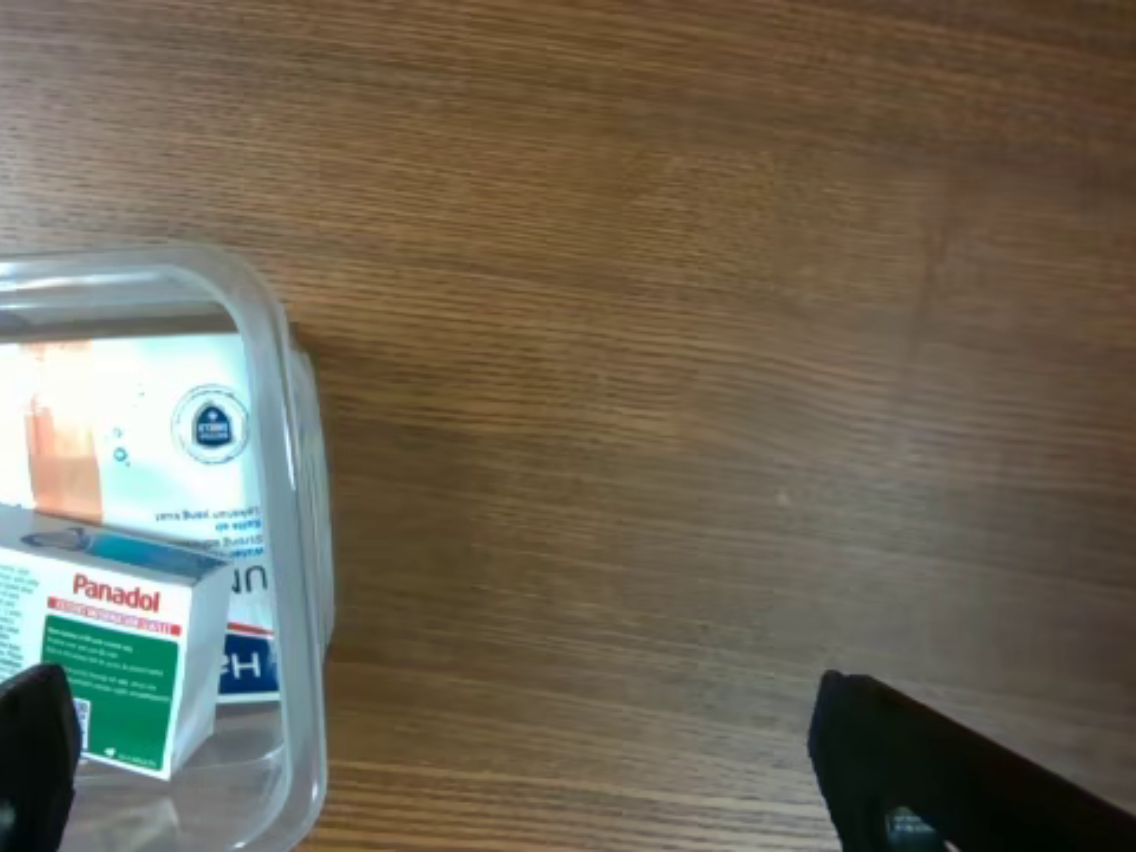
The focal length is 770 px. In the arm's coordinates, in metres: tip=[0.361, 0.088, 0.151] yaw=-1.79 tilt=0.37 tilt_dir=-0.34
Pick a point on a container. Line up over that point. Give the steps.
Container: at (242, 801)
Where the gripper would land: (443, 496)
Offset right in the picture ≈ -0.048 m
Offset up in the picture ≈ -0.058 m
Picture right, in the arm's axes = (cos(yaw), sin(yaw)) = (cos(-1.79), sin(-1.79)) = (-0.217, -0.976)
Picture up, in the arm's axes = (-sin(yaw), cos(yaw)) = (0.976, -0.217)
Move = offset right * picture right + offset up * picture up = -0.048 * (-0.217, -0.976) + (-0.058) * (0.976, -0.217) = (-0.046, 0.059) m
Goal = tip + move = (0.361, 0.088) + (-0.046, 0.059) = (0.315, 0.147) m
Distance to move = sqrt((-0.046)^2 + 0.059^2) = 0.075 m
Lined up already (within 0.02 m)? 0.075 >= 0.02, so no
